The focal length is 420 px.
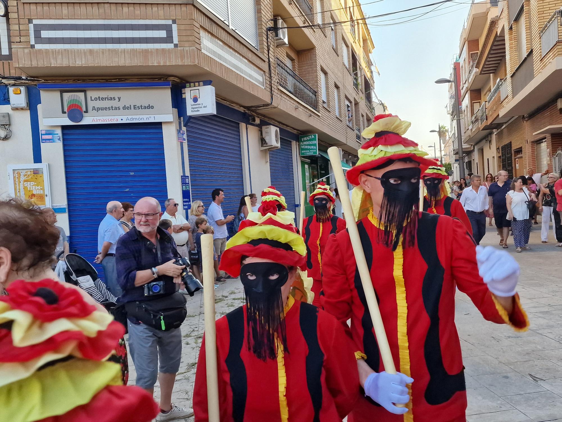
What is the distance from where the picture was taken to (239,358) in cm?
172

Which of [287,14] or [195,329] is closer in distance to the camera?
[195,329]

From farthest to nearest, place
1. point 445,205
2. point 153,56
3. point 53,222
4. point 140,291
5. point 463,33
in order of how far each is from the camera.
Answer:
point 463,33
point 153,56
point 445,205
point 53,222
point 140,291

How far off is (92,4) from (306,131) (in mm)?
9772

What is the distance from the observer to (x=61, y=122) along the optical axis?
26.0ft

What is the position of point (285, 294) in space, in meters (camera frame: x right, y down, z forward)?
(0.02, 0.36, 1.80)

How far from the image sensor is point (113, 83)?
8.05 meters

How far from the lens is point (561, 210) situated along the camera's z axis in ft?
32.2

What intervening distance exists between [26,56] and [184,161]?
10.7 ft

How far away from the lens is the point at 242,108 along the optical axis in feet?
37.3

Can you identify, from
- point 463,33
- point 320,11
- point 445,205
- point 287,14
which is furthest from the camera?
point 463,33

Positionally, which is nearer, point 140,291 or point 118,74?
point 140,291

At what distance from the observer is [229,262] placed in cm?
186

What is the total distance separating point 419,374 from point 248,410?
2.40 feet

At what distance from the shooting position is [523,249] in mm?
10133

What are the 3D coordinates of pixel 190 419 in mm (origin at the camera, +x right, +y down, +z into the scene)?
(-764, 1769, 3537)

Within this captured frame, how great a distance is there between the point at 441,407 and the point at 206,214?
26.9 feet

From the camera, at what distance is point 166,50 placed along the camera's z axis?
773 centimetres

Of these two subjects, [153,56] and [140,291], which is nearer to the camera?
[140,291]

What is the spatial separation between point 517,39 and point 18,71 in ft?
58.7

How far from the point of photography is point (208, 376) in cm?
163

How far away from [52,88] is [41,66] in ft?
1.90

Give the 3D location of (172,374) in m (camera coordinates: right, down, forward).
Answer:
(-0.91, 1.36, 3.46)
